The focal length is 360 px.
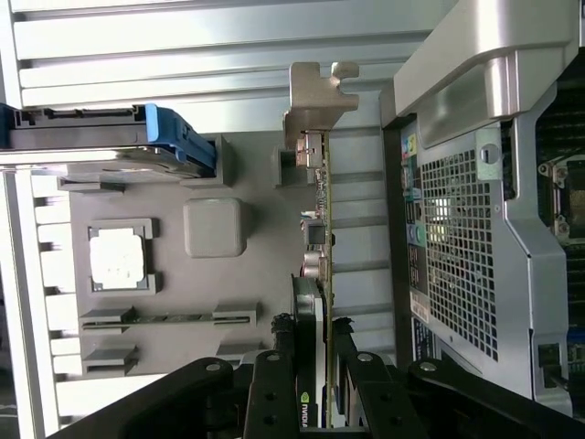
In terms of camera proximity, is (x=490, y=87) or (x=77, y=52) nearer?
(x=490, y=87)

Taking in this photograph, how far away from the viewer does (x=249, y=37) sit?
1.022 ft

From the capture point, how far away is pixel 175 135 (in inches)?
6.56

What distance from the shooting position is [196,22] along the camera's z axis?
31.1 cm

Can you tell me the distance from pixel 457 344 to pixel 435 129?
5.53 inches

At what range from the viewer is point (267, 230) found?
316mm

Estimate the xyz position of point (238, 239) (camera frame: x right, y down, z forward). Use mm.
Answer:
(-26, 7, 174)

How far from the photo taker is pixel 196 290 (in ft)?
1.04

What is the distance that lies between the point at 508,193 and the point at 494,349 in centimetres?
8.1

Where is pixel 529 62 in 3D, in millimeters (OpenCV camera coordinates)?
(102, -69, 152)

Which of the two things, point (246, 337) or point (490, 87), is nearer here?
point (490, 87)

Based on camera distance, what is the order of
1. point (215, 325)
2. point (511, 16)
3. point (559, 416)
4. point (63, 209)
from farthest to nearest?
point (63, 209)
point (215, 325)
point (511, 16)
point (559, 416)

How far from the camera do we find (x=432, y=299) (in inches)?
10.33

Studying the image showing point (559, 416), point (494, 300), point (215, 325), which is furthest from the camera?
point (215, 325)

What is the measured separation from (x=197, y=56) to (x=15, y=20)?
162 millimetres

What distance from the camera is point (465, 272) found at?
0.21m

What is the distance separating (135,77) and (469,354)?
0.34m

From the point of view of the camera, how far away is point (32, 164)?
0.17 meters

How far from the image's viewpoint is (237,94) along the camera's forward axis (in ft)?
1.03

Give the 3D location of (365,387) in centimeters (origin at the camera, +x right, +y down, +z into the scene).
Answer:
(1.9, 4.1, 9.1)

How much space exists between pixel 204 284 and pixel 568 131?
1.104 feet

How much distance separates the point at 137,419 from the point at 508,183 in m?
0.18

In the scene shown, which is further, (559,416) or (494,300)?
(494,300)
